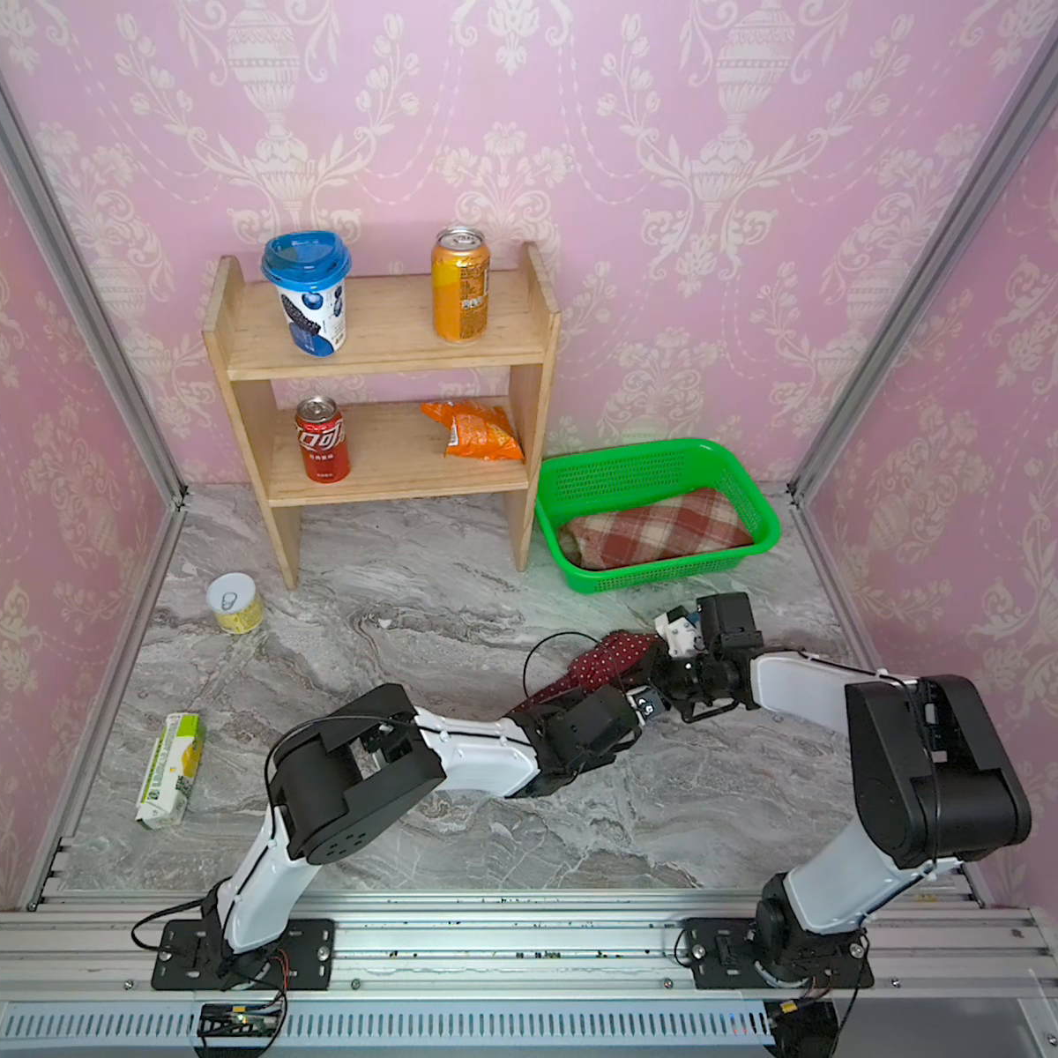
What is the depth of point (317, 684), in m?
0.978
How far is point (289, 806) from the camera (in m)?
0.524
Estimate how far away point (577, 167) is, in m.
0.830
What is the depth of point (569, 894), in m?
0.809
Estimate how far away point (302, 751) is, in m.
0.527
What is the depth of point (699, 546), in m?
1.043
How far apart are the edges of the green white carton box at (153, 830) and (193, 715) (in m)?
0.146
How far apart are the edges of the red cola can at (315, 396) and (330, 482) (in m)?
0.121
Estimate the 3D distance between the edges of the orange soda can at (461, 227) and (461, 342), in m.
0.120
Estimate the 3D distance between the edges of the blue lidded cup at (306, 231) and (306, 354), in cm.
12.9
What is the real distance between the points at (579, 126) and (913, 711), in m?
0.730
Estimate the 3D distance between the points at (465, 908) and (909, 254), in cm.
106.2
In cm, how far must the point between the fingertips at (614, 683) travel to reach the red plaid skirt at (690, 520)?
31.3
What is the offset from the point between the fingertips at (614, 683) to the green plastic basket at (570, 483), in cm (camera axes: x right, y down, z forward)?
-2.4, -31.2, 22.5
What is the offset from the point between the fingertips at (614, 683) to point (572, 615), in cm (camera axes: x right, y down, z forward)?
-4.3, -8.8, 10.3
